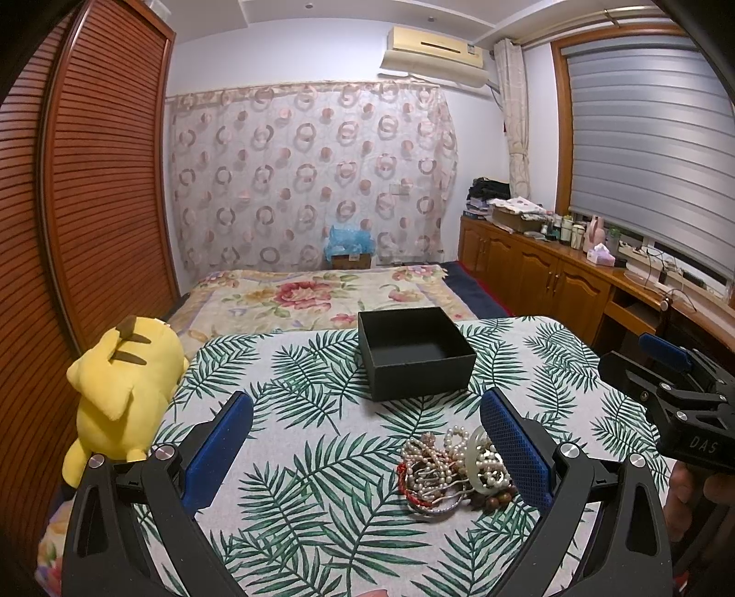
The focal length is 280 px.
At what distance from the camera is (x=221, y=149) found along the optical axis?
1.662 meters

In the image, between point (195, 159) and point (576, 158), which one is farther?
point (195, 159)

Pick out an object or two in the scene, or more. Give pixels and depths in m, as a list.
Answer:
- leaf-print tablecloth (299,505): 0.205 m

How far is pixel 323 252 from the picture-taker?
7.175 feet

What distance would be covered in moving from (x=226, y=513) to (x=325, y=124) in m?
2.256

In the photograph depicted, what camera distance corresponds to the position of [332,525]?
7.49 inches

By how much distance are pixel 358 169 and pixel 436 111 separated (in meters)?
0.837

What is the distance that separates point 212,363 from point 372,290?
3.354ft

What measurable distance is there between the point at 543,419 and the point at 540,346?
172 mm

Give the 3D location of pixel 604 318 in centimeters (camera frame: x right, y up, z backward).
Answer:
(118.0, -2.6, -103.4)

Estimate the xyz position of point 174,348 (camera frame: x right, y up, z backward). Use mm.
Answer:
(-496, -93, -604)

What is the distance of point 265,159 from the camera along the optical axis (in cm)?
179.0

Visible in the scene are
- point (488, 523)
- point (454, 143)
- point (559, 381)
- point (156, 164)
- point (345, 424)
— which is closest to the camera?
point (488, 523)

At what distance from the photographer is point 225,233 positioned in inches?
77.27

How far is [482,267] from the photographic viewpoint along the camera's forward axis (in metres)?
2.095

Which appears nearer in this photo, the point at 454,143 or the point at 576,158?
the point at 576,158

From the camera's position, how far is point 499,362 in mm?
395

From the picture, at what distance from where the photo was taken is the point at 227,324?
0.989 m
